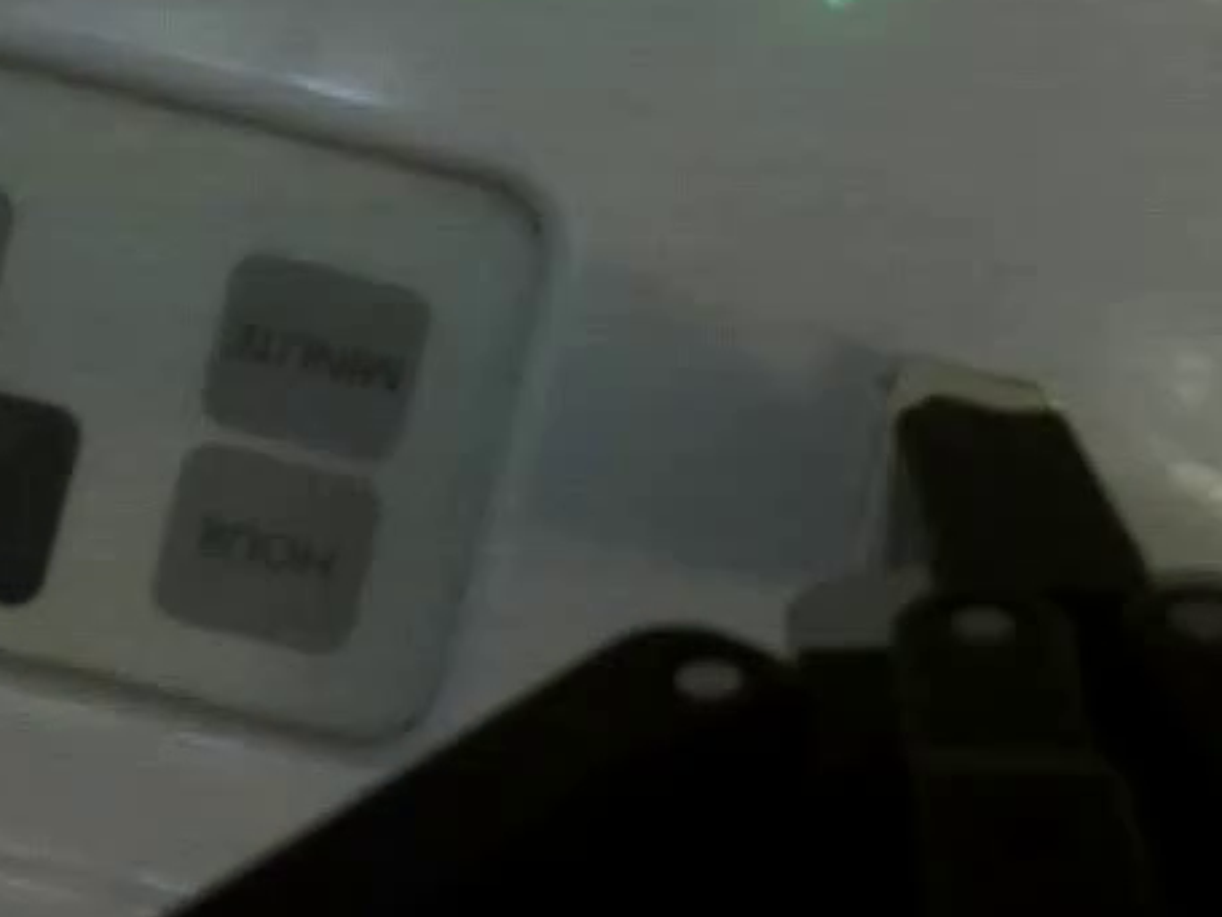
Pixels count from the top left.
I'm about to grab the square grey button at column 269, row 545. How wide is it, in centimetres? 1.9
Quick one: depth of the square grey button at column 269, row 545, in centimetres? 18.0
